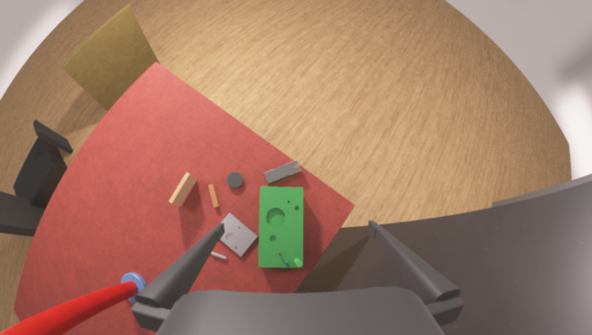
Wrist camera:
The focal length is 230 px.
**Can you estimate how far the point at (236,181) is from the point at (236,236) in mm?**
about 145 mm

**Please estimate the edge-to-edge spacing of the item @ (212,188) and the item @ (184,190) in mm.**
about 41 mm

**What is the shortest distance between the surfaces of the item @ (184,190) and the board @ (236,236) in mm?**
about 118 mm

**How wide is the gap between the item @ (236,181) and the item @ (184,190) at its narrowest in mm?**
about 89 mm

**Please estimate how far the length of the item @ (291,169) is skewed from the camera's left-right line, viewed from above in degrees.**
about 24 deg

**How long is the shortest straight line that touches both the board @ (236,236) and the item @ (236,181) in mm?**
about 67 mm

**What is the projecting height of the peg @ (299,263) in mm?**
about 48 mm

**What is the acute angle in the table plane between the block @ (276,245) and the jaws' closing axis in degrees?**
about 89 deg

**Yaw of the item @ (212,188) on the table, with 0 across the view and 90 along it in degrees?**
about 71 deg

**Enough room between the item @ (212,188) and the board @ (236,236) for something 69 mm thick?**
no

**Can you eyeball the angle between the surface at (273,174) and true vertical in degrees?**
about 90 deg

